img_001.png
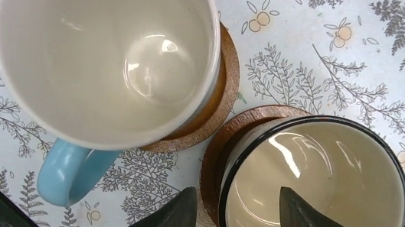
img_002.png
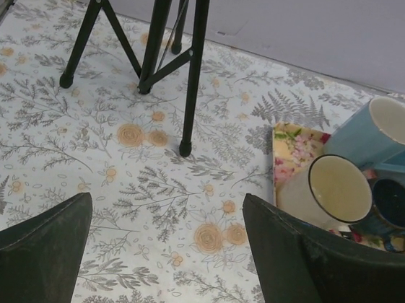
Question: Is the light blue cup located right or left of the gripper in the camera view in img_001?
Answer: Left.

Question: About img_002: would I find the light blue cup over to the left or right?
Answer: Right.

